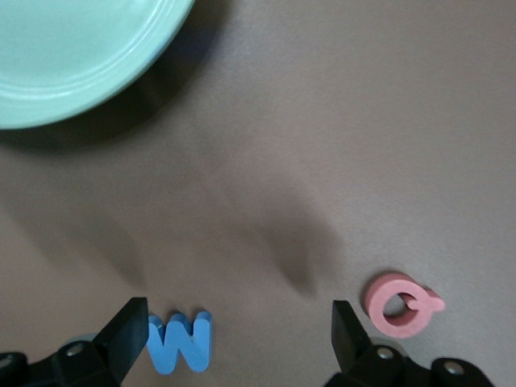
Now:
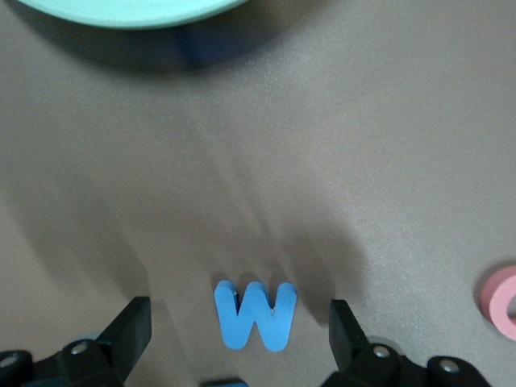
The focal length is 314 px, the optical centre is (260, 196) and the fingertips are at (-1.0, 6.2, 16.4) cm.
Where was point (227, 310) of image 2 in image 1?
[154, 342]
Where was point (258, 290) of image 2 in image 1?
[177, 322]
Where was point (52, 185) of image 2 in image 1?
out of view
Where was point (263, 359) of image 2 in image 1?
[192, 379]
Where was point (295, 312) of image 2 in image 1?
[211, 336]
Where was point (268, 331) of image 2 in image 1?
[190, 355]
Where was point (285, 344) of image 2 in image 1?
[207, 364]
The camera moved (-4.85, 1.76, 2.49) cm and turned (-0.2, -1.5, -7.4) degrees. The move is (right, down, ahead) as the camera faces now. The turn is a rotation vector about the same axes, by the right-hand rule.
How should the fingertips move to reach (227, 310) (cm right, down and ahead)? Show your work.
In image 1: (154, 342)
Lens distortion: small
Without the rotation = (154, 342) rotated by (0.2, 1.5, 7.4) degrees = (146, 325)
Parallax in x = 146 - 227 = -81 px
Pixels from centre = 146 - 260 = -114 px
Depth = (focal length × move right - pixels from centre × move ahead) / parallax = (314 × (-4.85) - (-114) × 2.49) / (-81) = (-1522.9 - (-283.86)) / (-81) = -1239.04 / (-81) = 15.3 cm
Right of the camera = (x - centre x) × depth / focal length = (227 - 260) × 15.3 / 314 = -1.6 cm
Down from the camera = (y - centre y) × depth / focal length = (310 - 196) × 15.3 / 314 = 5.6 cm
Offset = (right, down, depth) - fingertips = (-1.6, 5.6, 15.3) - (-1.0, 6.2, 16.4) = (-0.6, -0.6, -1.1) cm
Between the fingers? yes
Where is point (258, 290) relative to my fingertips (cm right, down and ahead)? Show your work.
In image 1: (177, 322)
Lens distortion: small
Without the rotation = (177, 322) rotated by (0.2, 1.5, 7.4) degrees = (171, 309)
Parallax in x = 171 - 258 = -87 px
Pixels from centre = 171 - 260 = -89 px
Depth = (focal length × move right - pixels from centre × move ahead) / parallax = (314 × (-4.85) - (-89) × 2.49) / (-87) = (-1522.9 - (-221.61)) / (-87) = -1301.29 / (-87) = 15.0 cm
Right of the camera = (x - centre x) × depth / focal length = (258 - 260) × 15.0 / 314 = -0.1 cm
Down from the camera = (y - centre y) × depth / focal length = (290 - 196) × 15.0 / 314 = 4.5 cm
Offset = (right, down, depth) - fingertips = (-0.1, 4.5, 15.0) - (-1.0, 6.2, 16.4) = (0.9, -1.7, -1.4) cm
Between the fingers? no
